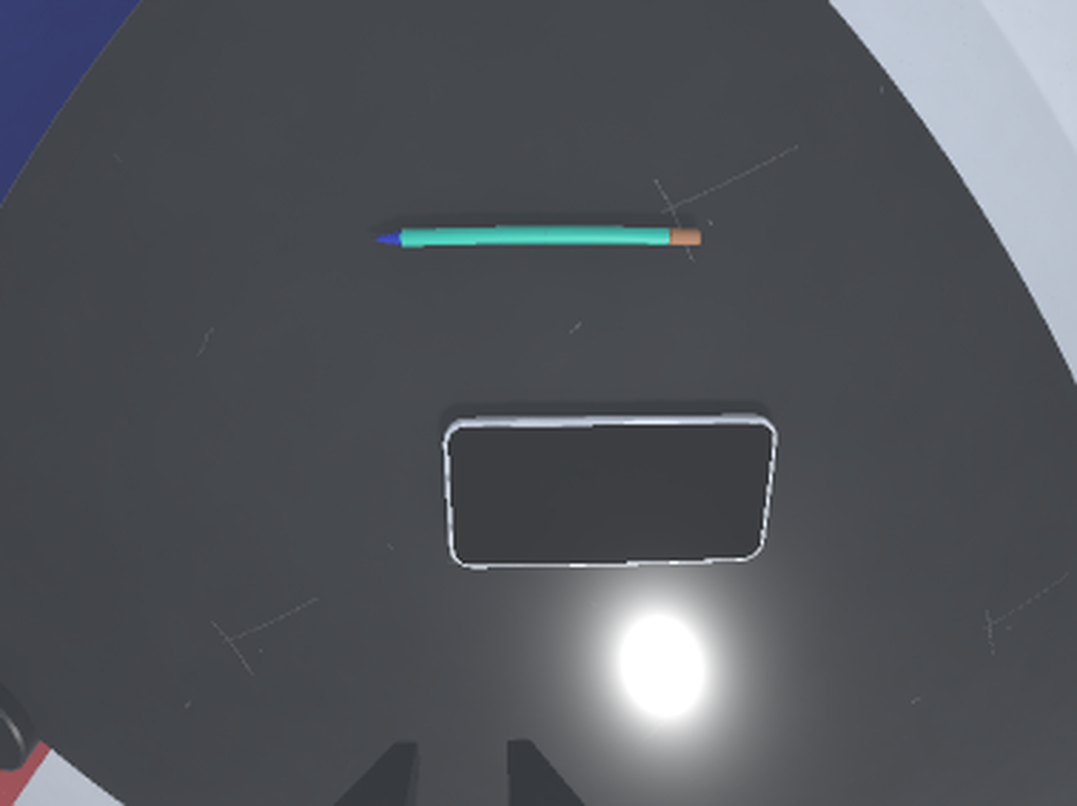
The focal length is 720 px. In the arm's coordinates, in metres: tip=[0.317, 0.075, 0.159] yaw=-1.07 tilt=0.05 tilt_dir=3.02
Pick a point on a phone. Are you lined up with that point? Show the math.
Phone: pixel (608, 488)
Where the gripper would land: (500, 376)
Gap right in the image ≈ 0.048 m
Gap up in the image ≈ -0.054 m
Image right, in the arm's axes = (cos(yaw), sin(yaw)) = (cos(-1.07), sin(-1.07)) = (0.480, -0.877)
Image up, in the arm's axes = (-sin(yaw), cos(yaw)) = (0.877, 0.480)
Move = gap right · image right + gap up · image up = 0.048 · (0.480, -0.877) + (-0.054) · (0.877, 0.480) = (-0.024, -0.068) m
New position = tip + move = (0.317, 0.075) + (-0.024, -0.068) = (0.293, 0.007) m
Distance to move = √((-0.024)² + (-0.068)²) = 0.072 m
Lined up (within 0.02 m)? 0.072 ≥ 0.02, so no
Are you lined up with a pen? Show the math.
Pen: pixel (542, 234)
Where the gripper would land: (500, 376)
Gap right in the image ≈ 0.020 m
Gap up in the image ≈ 0.064 m
Image right, in the arm's axes = (cos(yaw), sin(yaw)) = (cos(-1.07), sin(-1.07)) = (0.480, -0.877)
Image up, in the arm's axes = (-sin(yaw), cos(yaw)) = (0.877, 0.480)
Move = gap right · image right + gap up · image up = 0.020 · (0.480, -0.877) + 0.064 · (0.877, 0.480) = (0.066, 0.013) m
New position = tip + move = (0.317, 0.075) + (0.066, 0.013) = (0.383, 0.088) m
Distance to move = √(0.066² + 0.013²) = 0.067 m
Lined up (within 0.02 m)? 0.067 ≥ 0.02, so no
